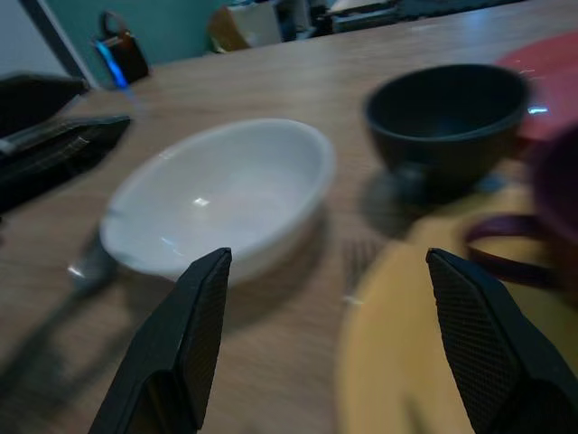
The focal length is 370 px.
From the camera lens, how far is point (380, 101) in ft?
0.80

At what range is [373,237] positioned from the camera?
9.12 inches

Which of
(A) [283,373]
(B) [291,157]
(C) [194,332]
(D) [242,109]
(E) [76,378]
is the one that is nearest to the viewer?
(C) [194,332]

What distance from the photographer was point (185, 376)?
66 mm

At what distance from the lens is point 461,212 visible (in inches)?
8.10

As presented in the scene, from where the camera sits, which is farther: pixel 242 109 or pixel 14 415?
pixel 242 109

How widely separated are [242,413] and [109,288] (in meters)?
0.15

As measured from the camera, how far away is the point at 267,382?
179mm

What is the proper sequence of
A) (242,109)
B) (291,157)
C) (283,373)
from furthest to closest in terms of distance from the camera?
(242,109) > (291,157) > (283,373)

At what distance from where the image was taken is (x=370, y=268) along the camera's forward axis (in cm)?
21.3

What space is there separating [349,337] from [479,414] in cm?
9.5

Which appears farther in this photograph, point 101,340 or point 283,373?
point 101,340

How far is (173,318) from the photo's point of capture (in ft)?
0.24

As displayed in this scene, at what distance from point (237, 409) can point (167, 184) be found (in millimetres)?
164

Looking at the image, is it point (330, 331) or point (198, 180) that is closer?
point (330, 331)

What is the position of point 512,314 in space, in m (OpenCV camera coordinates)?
(0.046, 0.020, 0.074)

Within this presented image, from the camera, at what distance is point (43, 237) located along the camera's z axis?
34.1 cm

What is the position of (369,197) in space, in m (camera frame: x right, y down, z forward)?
(0.058, -0.012, 0.261)

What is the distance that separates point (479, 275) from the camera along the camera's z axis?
3.40 inches

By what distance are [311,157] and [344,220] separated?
0.164 ft

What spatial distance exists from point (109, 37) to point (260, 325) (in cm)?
62.0

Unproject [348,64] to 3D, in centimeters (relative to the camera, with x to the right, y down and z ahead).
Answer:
(7.4, -18.5, 45.2)

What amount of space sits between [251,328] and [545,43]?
35.0 centimetres
